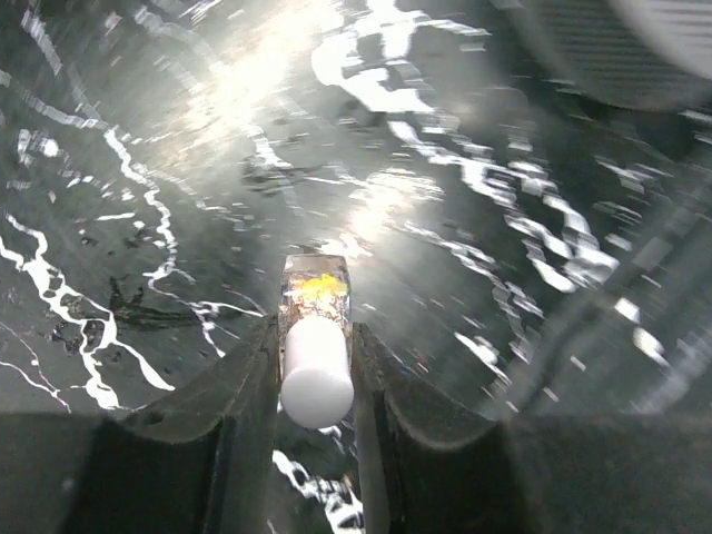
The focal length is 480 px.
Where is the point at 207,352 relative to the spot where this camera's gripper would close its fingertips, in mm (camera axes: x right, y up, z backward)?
(-69, -28, -112)

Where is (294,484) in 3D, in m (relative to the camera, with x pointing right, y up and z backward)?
(-0.038, -0.132, -0.287)

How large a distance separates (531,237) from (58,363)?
277 millimetres

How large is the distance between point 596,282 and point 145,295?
0.891 feet

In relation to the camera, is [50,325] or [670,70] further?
[670,70]

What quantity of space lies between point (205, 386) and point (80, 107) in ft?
0.660

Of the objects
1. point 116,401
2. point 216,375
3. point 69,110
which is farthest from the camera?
point 116,401

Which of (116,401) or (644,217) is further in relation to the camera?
(644,217)

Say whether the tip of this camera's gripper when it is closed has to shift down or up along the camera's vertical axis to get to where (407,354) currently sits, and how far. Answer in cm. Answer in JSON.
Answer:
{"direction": "down", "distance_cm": 3.3}

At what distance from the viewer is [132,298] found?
246mm

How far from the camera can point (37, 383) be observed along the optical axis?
0.241 metres

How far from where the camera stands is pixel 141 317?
0.249 m

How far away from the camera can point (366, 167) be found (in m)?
0.265

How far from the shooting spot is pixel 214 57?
237mm

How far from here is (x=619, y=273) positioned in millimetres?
317

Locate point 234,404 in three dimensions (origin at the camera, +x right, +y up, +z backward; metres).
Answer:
(-0.021, -0.023, -0.080)

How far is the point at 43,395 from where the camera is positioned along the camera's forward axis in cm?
24.3

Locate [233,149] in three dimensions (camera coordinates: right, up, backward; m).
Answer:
(-0.064, 0.061, -0.246)

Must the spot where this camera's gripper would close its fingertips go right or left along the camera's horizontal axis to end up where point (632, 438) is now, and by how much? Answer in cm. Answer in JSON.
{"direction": "right", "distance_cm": 3.2}

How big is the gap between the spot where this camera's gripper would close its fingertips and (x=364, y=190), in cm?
13.4

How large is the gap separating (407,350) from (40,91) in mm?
237

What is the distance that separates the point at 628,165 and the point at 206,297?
263 millimetres

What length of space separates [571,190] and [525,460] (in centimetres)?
29.5

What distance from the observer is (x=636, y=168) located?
305mm

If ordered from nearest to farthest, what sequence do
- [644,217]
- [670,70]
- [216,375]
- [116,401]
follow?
[216,375]
[116,401]
[670,70]
[644,217]

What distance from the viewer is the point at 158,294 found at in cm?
24.9
